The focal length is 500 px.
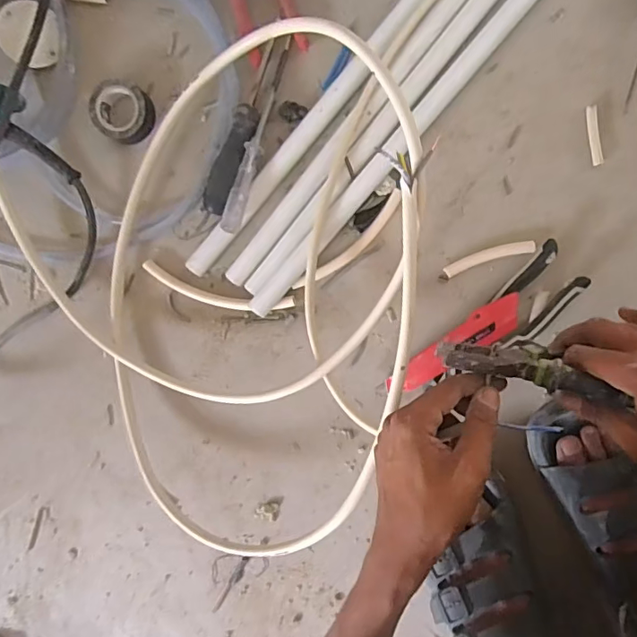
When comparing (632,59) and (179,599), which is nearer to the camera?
(632,59)

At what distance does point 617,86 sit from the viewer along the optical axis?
431 millimetres

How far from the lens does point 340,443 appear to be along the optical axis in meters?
0.511

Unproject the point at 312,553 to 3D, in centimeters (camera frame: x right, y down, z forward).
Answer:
(-0.4, 24.8, 52.2)

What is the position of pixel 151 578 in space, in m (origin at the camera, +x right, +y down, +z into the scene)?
(-0.177, 0.285, 0.565)

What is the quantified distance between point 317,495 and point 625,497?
0.293 m

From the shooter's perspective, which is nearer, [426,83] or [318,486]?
[426,83]

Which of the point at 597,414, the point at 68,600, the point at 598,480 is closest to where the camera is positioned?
the point at 597,414

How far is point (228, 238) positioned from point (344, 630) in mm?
363

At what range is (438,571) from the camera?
442 mm

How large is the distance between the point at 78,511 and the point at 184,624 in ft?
0.553

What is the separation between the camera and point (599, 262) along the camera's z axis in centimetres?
44.3

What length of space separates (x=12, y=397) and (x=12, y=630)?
265 mm

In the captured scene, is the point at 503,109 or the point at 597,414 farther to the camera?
the point at 503,109

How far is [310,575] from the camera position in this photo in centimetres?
52.4

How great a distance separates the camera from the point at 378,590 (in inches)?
11.89

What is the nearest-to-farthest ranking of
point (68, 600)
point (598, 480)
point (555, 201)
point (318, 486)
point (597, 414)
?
point (597, 414) < point (598, 480) < point (555, 201) < point (318, 486) < point (68, 600)

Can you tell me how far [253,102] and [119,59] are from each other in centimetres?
14.5

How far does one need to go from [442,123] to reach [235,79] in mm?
200

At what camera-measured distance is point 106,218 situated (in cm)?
55.9

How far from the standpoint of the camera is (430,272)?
0.480m

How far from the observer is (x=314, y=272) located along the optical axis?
47.7 centimetres

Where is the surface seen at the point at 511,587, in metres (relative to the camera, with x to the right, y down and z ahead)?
(0.174, 0.242, 0.418)
